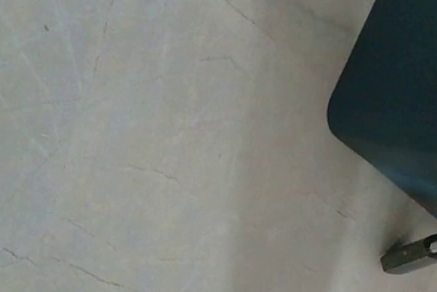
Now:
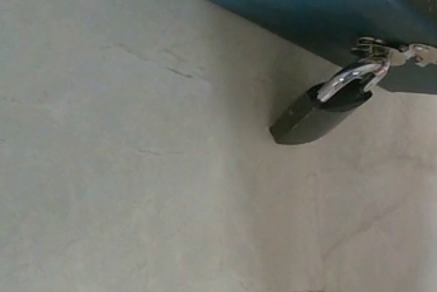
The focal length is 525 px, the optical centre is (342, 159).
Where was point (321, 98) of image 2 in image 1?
[432, 249]
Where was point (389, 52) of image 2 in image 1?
out of view
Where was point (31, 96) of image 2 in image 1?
[262, 224]
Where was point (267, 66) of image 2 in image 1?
[389, 211]
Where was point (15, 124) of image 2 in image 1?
[249, 242]
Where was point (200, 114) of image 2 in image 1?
[344, 243]
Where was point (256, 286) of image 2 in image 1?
out of view
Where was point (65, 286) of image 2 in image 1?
out of view
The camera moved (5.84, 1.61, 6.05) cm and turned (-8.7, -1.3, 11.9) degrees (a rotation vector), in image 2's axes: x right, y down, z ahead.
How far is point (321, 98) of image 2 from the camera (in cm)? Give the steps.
Same point in image 1: (432, 249)
Lens distortion: small
With the camera's turn undone = (432, 249) rotated by (8.7, 1.3, -11.9) degrees = (451, 148)
Parallax in x = 451 − 321 = 130 px
Pixels from centre = 451 − 342 = 109 px
Depth = (focal length × move right − pixels from centre × move ahead) ÷ parallax = (525 × 5.84 − 109 × 6.05) ÷ 130 = (3066 − 659.45) ÷ 130 = 2406.55 ÷ 130 = 18.5 cm
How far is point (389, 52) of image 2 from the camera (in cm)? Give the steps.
Same point in image 1: out of view, so can't triangulate
Estimated depth ≈ 17.5 cm
